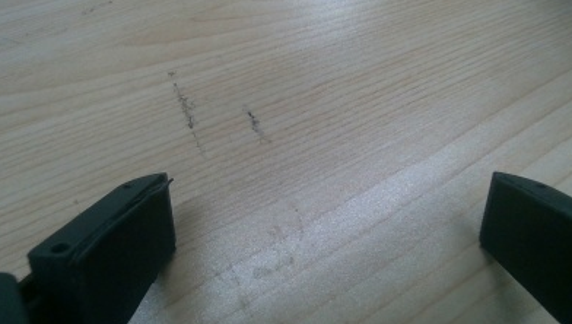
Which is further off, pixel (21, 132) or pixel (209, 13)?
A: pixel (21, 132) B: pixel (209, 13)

B

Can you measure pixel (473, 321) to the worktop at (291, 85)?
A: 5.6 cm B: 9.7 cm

B

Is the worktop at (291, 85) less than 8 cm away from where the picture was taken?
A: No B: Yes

A

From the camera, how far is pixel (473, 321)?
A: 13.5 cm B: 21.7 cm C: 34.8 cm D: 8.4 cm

D

